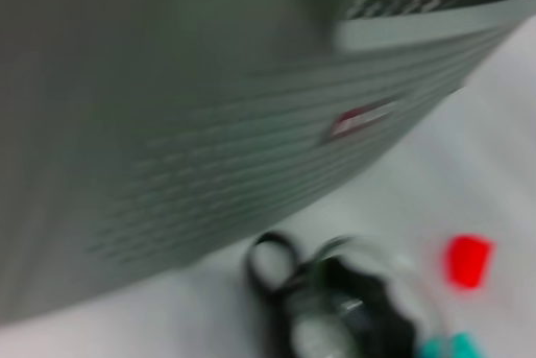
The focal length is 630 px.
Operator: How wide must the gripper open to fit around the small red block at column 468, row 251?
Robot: 1.0 inches
